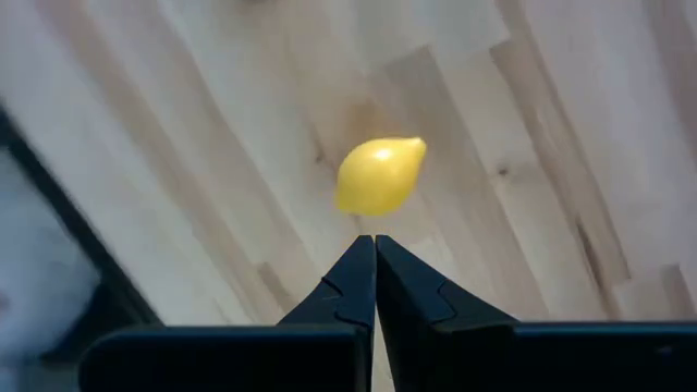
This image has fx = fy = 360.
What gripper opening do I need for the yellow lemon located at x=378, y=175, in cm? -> Somewhere near 4.7 cm.
